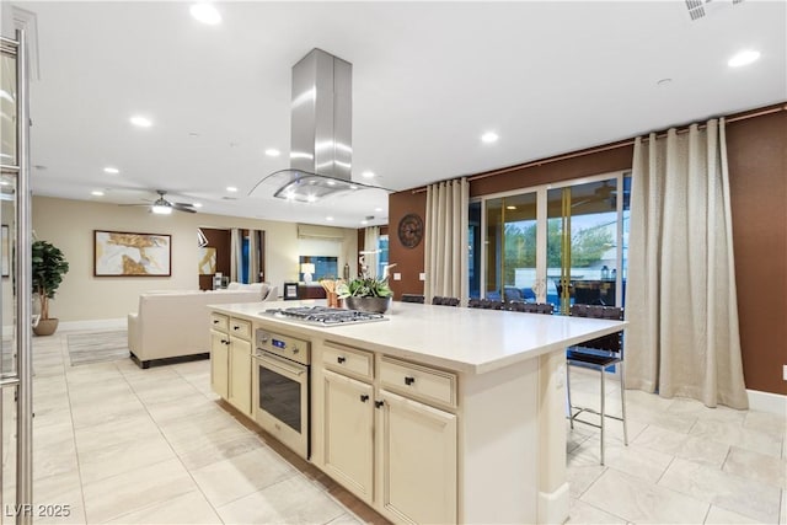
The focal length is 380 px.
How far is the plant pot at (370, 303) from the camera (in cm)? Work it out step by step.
Opposite edges: (345, 304), (389, 305)
Actual span ≈ 30.4 cm
Span in pixels = √((389 − 345)² + (305 − 304)²) = 44 px
Distance from the camera = focal length × actual span / span in pixels = 380 × 30.4 / 44 = 262.5 cm
